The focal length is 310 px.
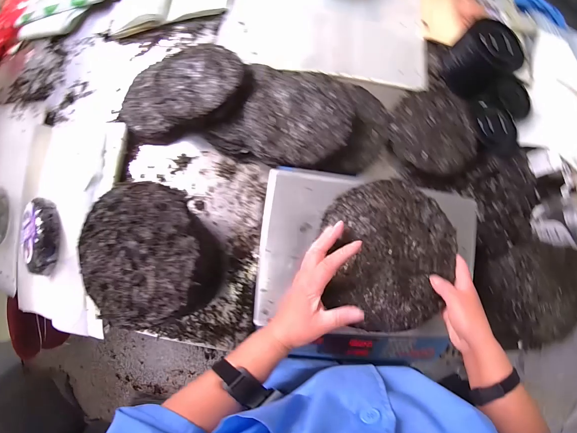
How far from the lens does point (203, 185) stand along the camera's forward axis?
640 millimetres

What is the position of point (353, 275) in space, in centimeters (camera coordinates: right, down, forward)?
(8.2, 7.5, 38.3)

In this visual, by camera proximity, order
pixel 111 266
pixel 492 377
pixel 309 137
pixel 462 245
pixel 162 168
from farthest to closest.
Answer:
1. pixel 162 168
2. pixel 309 137
3. pixel 462 245
4. pixel 111 266
5. pixel 492 377

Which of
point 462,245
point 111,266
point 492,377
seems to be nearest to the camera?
point 492,377

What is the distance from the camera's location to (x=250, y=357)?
326 mm

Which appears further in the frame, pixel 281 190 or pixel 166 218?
pixel 281 190

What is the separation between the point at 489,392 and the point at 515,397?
0.037 m

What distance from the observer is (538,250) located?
1.411 ft

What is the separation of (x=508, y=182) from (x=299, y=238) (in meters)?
0.529

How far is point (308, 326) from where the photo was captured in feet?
1.076

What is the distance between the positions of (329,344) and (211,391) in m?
0.237

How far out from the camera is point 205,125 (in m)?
0.596

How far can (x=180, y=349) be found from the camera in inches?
47.01

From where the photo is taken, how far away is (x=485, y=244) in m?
0.572

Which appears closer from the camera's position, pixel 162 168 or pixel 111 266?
pixel 111 266

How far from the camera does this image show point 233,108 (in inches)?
23.40

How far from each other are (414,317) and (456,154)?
0.410 meters

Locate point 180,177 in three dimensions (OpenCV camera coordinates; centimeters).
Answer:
(-23.4, -8.3, 63.0)

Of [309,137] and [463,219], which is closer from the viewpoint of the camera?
[463,219]

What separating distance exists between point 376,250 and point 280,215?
0.144 metres

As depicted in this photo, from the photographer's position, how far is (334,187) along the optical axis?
0.441 metres

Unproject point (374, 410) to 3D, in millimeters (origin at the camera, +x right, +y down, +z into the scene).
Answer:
(77, 193, 252)

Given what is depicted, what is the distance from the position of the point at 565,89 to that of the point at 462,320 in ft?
2.622
